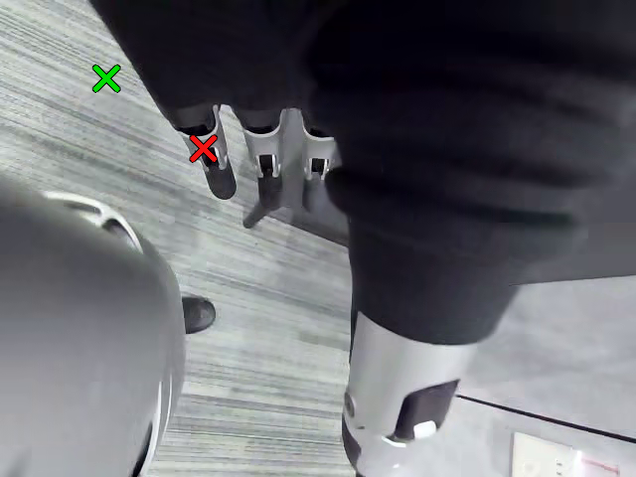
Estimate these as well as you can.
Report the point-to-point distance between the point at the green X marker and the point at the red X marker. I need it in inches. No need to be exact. They're about 25 inches apart.
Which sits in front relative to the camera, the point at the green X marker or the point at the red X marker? The point at the red X marker is closer.
